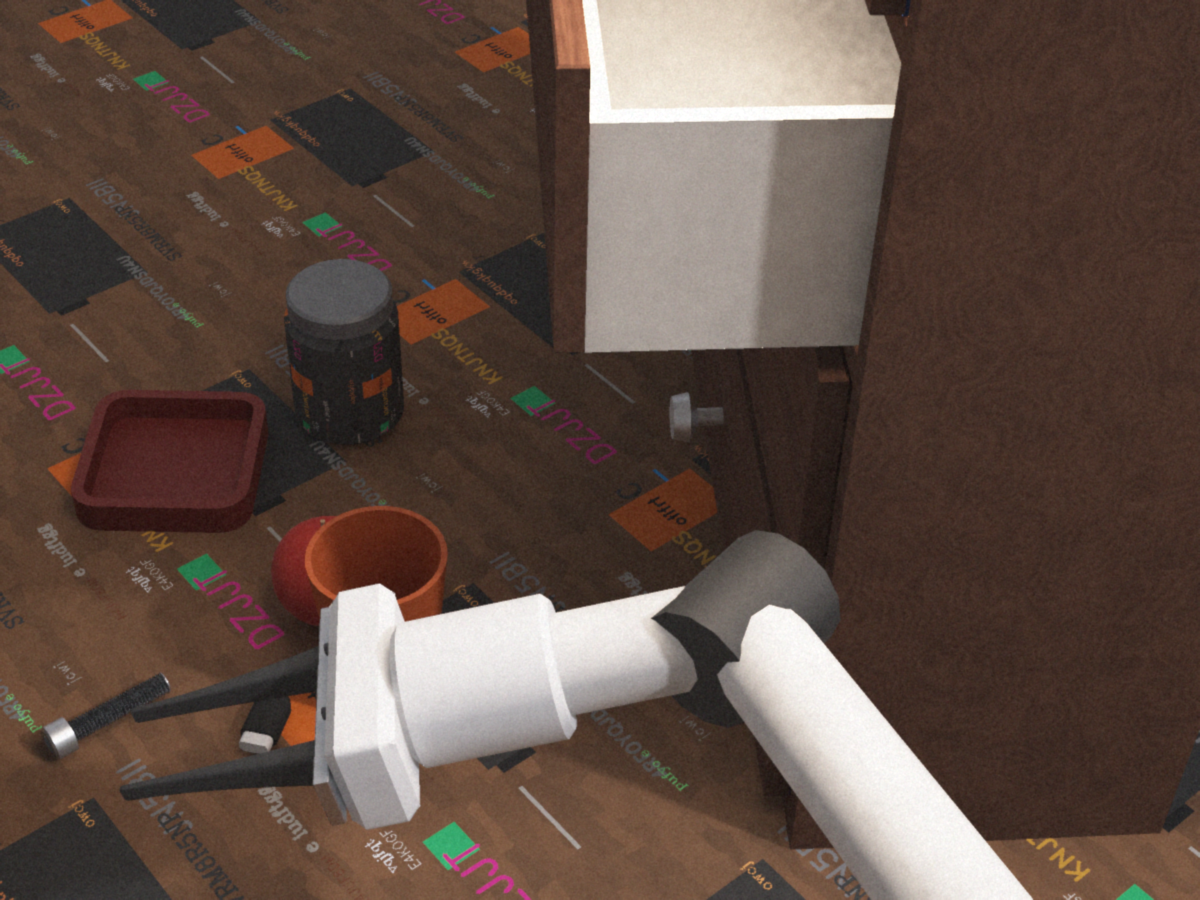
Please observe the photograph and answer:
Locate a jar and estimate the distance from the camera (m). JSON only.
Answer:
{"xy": [344, 351], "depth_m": 1.065}

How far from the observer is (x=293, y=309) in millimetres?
1063

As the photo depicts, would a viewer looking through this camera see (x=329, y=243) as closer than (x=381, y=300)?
No

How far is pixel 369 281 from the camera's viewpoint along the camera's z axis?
1.082 metres

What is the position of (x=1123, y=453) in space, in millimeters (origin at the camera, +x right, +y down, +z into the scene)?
(209, 1, 744)

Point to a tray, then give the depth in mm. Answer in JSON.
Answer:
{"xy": [171, 461], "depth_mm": 1103}

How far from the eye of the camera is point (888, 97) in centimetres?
85.4

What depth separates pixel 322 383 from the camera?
1.083 meters

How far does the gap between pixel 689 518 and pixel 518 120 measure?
0.434m

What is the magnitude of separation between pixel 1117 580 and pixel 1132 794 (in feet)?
0.518

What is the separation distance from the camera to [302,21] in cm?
148.8

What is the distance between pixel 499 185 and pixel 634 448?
29.0cm

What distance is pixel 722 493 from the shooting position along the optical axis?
1039 mm

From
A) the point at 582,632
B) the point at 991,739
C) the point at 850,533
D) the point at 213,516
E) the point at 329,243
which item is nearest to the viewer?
the point at 582,632

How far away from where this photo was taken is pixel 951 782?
2.904 ft

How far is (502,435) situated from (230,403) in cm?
16.5

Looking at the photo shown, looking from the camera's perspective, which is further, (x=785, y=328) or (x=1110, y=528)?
(x=1110, y=528)

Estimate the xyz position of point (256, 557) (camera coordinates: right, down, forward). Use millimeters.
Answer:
(-194, 61, 1051)

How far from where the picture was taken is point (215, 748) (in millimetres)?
951
